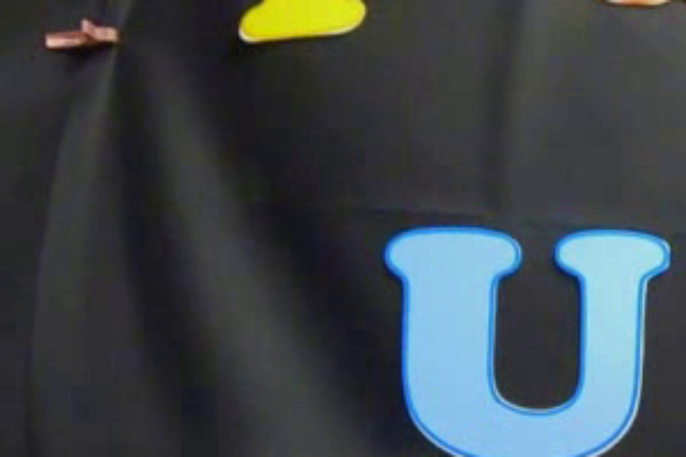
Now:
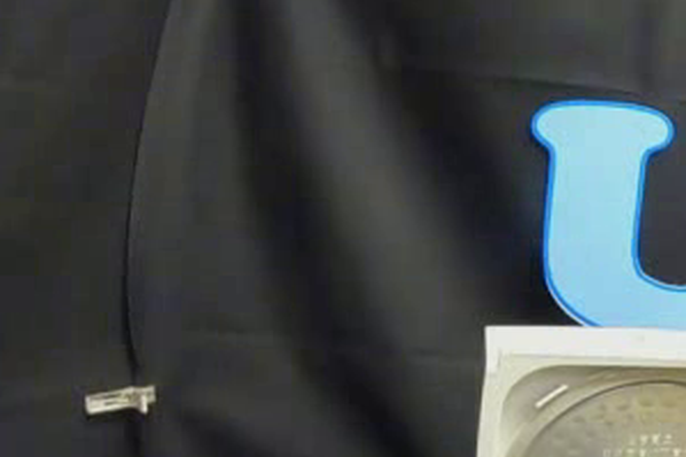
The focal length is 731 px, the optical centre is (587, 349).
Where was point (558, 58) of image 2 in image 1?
[408, 184]
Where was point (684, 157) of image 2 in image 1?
[535, 279]
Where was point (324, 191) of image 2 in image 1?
[201, 322]
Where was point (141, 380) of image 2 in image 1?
out of view
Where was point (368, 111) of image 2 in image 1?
[237, 243]
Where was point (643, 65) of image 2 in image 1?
[490, 186]
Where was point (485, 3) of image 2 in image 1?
[340, 130]
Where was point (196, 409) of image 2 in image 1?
out of view
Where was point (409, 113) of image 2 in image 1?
[274, 244]
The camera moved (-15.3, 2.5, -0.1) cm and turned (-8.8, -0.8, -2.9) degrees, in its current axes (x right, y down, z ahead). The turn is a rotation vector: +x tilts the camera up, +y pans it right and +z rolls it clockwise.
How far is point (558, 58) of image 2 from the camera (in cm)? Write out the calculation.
Match in image 1: (408, 184)
Lens distortion: too large to triangulate
Depth by eye ≈ 78.9 cm
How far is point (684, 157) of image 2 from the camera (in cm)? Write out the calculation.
Match in image 1: (535, 279)
Lens distortion: too large to triangulate
Depth by eye ≈ 80.7 cm
